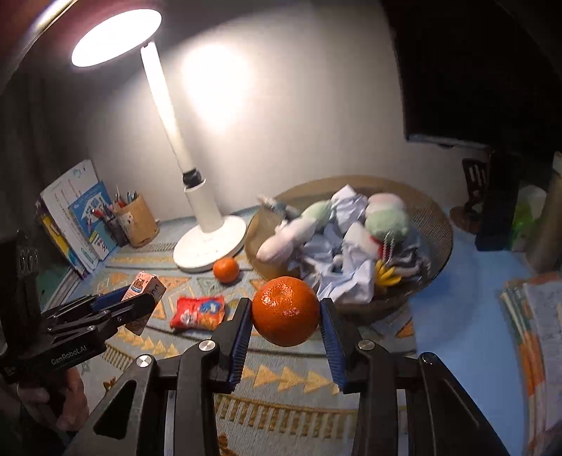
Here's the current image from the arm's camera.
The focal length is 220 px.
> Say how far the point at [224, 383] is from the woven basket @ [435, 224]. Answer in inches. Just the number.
11.7
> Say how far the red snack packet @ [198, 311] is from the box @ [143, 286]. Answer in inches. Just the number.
4.5
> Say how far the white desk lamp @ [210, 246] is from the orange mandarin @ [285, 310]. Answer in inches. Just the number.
12.4
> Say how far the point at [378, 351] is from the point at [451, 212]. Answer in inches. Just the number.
16.3
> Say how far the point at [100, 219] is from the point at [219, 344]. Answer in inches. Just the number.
27.3
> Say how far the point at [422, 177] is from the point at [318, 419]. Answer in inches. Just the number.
16.3
